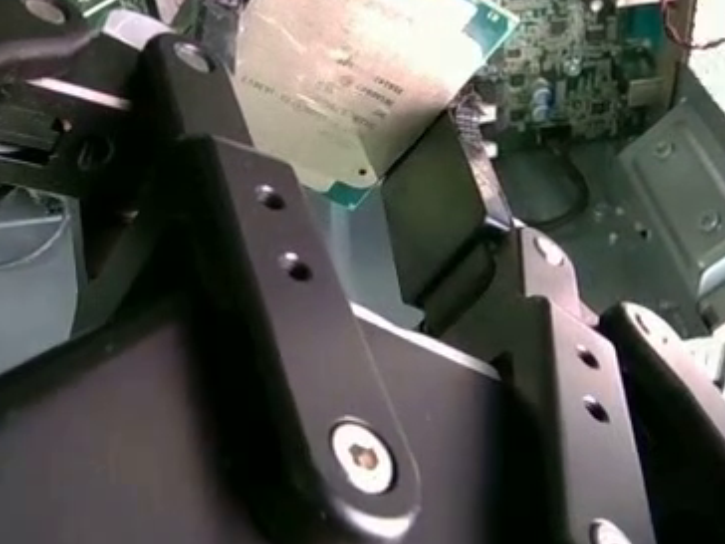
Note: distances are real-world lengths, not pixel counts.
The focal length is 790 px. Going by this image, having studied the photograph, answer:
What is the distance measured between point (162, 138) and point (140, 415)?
0.043 meters

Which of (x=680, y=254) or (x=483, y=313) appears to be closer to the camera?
(x=483, y=313)

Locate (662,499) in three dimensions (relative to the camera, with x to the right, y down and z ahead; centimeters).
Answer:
(4.2, 3.2, 11.8)

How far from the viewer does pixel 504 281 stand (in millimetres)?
125

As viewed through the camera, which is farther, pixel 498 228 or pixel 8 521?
pixel 498 228

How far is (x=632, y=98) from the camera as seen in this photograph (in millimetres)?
347

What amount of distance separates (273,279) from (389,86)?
0.081 m

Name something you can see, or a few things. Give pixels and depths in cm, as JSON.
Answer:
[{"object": "cpu", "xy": [365, 48], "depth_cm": 14.3}]

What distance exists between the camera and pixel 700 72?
313 millimetres

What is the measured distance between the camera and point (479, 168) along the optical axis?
0.482 feet

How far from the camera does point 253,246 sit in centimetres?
8.1

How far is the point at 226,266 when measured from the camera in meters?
0.079

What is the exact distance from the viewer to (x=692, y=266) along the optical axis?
0.280 meters

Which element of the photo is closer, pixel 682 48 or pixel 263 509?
pixel 263 509

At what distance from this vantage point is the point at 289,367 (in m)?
0.070

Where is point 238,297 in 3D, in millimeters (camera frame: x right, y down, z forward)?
(-12, 2, 76)

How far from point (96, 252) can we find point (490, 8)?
0.272ft

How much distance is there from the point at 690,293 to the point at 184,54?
0.721 feet
